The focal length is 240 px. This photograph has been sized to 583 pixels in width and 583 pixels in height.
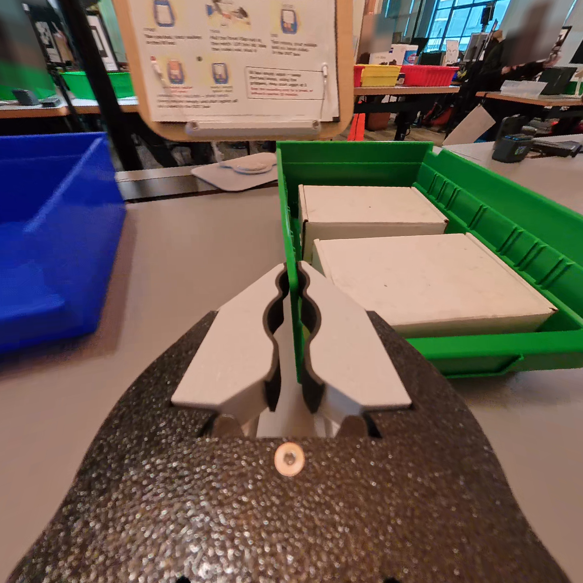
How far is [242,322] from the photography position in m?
0.091

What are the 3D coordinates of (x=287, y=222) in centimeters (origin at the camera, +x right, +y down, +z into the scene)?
(-0.3, -4.9, 17.2)

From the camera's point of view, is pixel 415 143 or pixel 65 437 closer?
pixel 65 437

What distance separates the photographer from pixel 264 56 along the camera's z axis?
14.51 inches

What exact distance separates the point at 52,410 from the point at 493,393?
321mm

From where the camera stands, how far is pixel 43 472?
0.145 metres

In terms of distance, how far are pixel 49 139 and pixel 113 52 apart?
2236 mm

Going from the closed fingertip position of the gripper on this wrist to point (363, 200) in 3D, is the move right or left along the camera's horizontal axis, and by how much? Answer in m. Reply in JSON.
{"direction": "right", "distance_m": 0.085}

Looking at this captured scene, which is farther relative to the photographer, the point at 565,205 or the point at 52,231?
the point at 565,205

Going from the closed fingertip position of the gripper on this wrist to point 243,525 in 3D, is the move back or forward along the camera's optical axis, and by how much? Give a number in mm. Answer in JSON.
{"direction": "back", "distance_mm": 111}

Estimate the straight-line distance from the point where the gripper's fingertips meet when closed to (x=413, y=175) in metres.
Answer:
0.298

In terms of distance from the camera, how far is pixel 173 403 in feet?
0.211

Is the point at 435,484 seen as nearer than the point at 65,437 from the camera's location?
Yes

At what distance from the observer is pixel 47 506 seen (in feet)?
0.439

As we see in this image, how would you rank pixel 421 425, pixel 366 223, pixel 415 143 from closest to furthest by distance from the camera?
pixel 421 425 < pixel 366 223 < pixel 415 143

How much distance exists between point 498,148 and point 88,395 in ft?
3.073

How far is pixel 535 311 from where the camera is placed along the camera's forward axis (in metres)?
0.166

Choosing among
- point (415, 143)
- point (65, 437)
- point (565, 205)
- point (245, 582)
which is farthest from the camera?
point (565, 205)

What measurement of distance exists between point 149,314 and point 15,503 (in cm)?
13.9

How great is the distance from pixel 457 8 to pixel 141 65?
7.842 m

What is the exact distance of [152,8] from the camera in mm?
331

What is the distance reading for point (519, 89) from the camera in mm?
2435

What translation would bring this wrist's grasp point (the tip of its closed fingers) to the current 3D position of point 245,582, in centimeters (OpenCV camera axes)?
(-0.7, 5.8, -11.6)

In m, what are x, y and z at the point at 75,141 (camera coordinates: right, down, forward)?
(-0.292, -0.202, 0.330)

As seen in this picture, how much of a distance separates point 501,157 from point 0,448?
0.980 m

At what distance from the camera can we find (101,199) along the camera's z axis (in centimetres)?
28.7

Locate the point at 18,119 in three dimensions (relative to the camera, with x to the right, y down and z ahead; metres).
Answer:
(-1.344, -0.850, 1.207)
